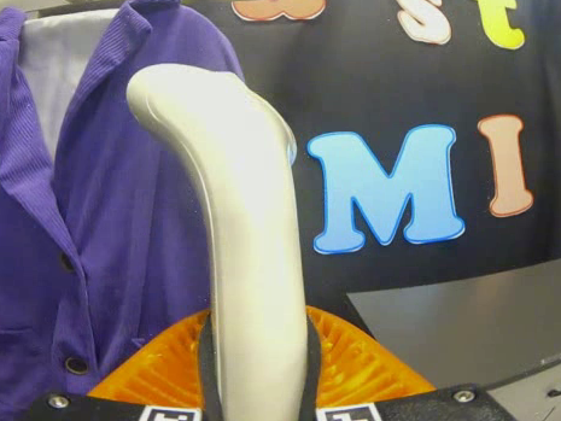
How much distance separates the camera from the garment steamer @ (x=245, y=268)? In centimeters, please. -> That's 11.7 cm.
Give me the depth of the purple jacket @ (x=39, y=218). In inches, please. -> 11.0 in from the camera.
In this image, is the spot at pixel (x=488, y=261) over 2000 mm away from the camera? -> nope
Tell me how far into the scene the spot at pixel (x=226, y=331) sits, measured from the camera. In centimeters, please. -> About 11.3 cm.
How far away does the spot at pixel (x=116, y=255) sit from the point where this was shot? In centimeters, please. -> 31.0 cm, roughly.
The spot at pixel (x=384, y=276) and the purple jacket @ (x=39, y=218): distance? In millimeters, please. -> 747 mm or so.
